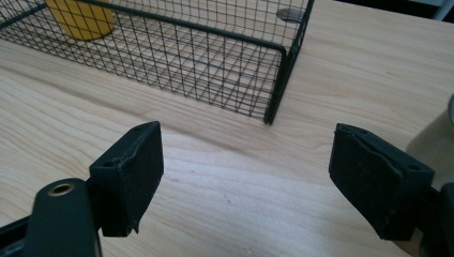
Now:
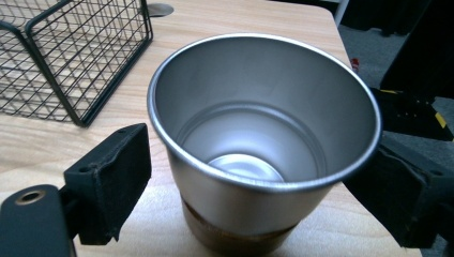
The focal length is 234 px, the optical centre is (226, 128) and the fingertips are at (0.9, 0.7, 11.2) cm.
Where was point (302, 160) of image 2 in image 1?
out of view
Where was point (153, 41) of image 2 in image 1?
[301, 48]
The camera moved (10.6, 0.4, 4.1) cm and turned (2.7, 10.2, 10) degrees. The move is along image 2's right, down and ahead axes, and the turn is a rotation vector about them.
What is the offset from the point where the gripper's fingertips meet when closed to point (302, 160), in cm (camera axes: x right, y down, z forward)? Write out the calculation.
Match in image 1: out of view, so can't triangulate
Estimated depth ~ 12.3 cm
Right of the camera = (x - centre x) * depth / focal length = (302 - 226) * 12.3 / 234 = 4.0 cm
Down from the camera = (y - centre y) * depth / focal length = (160 - 128) * 12.3 / 234 = 1.7 cm
From the fingertips = (right, down, depth) - fingertips = (4.0, 1.7, 12.3) - (0.9, 0.7, 11.2) = (3.1, 1.0, 1.1) cm
Would the fingertips close on that exact spot? maybe
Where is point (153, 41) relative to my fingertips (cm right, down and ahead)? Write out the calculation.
Match in image 1: (301, 48)
Lens distortion: small
Without the rotation = (301, 48) rotated by (-2.7, -10.2, -10) degrees = (243, 55)
Shift in x = 243 - 153 = 90 px
Pixels from centre = 243 - 226 = 17 px
Depth = (focal length * move right - pixels from centre * move ahead) / shift = (234 * 10.6 - 17 * 4.1) / 90 = (2480.4 - 69.7) / 90 = 2410.7 / 90 = 26.8 cm
Right of the camera = (x - centre x) * depth / focal length = (153 - 226) * 26.8 / 234 = -8.4 cm
Down from the camera = (y - centre y) * depth / focal length = (41 - 128) * 26.8 / 234 = -10.0 cm
From the fingertips = (right, down, depth) - fingertips = (-8.4, -10.0, 26.8) - (0.9, 0.7, 11.2) = (-9.3, -10.7, 15.6) cm
Would the fingertips close on that exact spot? no
